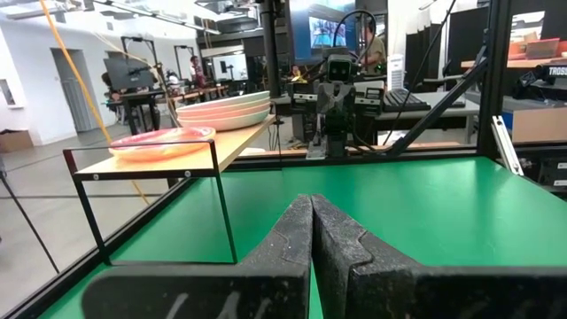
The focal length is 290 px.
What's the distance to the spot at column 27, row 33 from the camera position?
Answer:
Approximately 470.3 cm.
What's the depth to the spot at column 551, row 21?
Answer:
Approximately 232.7 cm.
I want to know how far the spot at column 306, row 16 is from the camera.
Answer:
Approximately 103.6 cm.
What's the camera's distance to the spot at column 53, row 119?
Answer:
Approximately 500.4 cm.
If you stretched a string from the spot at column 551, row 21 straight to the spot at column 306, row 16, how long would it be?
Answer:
Approximately 253.7 cm.
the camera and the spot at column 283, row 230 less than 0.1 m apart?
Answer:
Yep.
